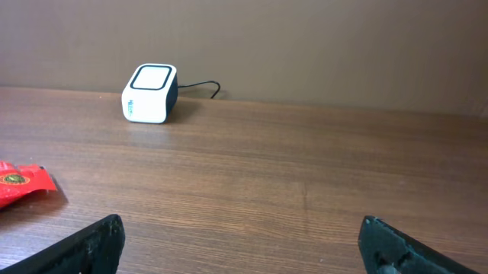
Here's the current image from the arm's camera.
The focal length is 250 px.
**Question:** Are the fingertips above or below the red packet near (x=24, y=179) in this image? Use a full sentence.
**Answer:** In the image, the fingertips are below the red packet near (x=24, y=179).

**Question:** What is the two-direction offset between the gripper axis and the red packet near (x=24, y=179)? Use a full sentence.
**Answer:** The in-plane displacement from the gripper axis to the red packet near (x=24, y=179) amounts to 0.272 m left and 0.105 m down.

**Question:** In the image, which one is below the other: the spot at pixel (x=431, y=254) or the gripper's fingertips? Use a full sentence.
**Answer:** In the image, the spot at pixel (x=431, y=254) is below the gripper's fingertips.

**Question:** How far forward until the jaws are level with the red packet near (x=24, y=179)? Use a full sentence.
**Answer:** Ignoring sideways offset, the red packet near (x=24, y=179) is ahead of the fingertips along the gripper's pointing direction by 0.182 m.

